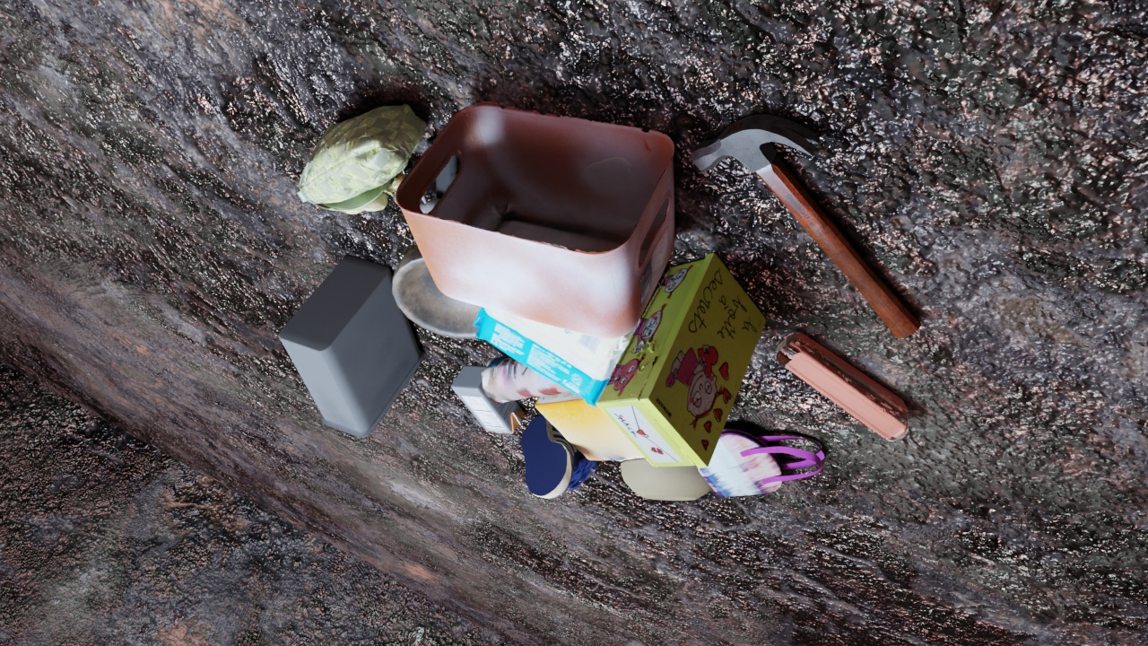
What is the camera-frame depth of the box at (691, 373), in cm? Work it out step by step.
Opposite edges: (736, 280), (644, 457)
Physical size parallel to the image plane ~ 22.5 cm
Apparent size = sqrt((736 - 644)**2 + (457 - 280)**2) = 199 px
Focal length ~ 820 px
Depth = focal length * physical size / apparent size = 820 * 22.5 / 199 = 92.7 cm
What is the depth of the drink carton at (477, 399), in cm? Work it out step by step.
Opposite edges: (459, 371), (514, 431)
Physical size parallel to the image plane ~ 13.9 cm
Apparent size = sqrt((514 - 459)**2 + (431 - 371)**2) = 81 px
Depth = focal length * physical size / apparent size = 820 * 13.9 / 81 = 140.7 cm
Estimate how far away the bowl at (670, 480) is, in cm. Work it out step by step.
Opposite edges: (621, 476), (710, 488)
Physical size parallel to the image plane ~ 13.8 cm
Apparent size = sqrt((710 - 621)**2 + (488 - 476)**2) = 90 px
Depth = focal length * physical size / apparent size = 820 * 13.8 / 90 = 125.7 cm
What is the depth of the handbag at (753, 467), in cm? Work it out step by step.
Opposite edges: (709, 461), (820, 471)
Physical size parallel to the image plane ~ 15.9 cm
Apparent size = sqrt((820 - 709)**2 + (471 - 461)**2) = 111 px
Depth = focal length * physical size / apparent size = 820 * 15.9 / 111 = 117.5 cm
